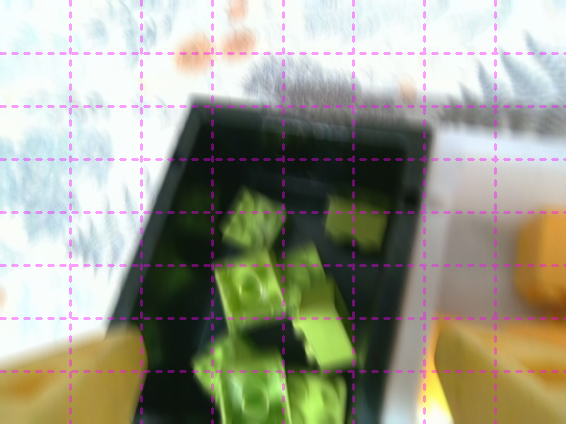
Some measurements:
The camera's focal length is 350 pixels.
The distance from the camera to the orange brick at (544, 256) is 6.5 in.
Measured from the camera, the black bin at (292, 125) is 6.5 in away.
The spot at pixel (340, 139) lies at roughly 6.4 in from the camera.
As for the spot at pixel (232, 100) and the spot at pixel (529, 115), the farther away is the spot at pixel (232, 100).
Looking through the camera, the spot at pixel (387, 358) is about 4.9 in away.
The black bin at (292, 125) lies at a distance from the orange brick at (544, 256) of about 5.4 in.
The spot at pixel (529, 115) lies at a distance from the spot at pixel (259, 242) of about 7.4 in.
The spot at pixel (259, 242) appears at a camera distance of 8.0 in.
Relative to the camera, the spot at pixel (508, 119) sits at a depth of 8.6 in.
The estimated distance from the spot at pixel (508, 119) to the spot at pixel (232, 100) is 7.6 in.
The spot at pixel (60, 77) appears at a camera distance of 12.8 in.
